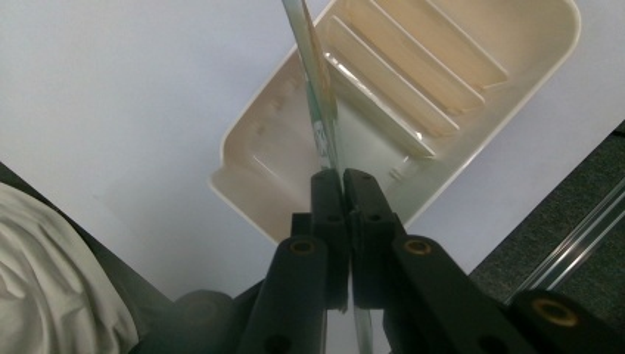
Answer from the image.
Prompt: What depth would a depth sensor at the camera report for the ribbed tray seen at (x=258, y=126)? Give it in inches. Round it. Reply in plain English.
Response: Around 12 inches.

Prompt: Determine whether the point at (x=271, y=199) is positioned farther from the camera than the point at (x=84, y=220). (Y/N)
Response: N

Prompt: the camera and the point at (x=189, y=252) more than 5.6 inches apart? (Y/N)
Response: Y

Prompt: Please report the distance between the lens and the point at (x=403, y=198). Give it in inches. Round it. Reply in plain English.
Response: The point at (x=403, y=198) sits about 10 inches away.

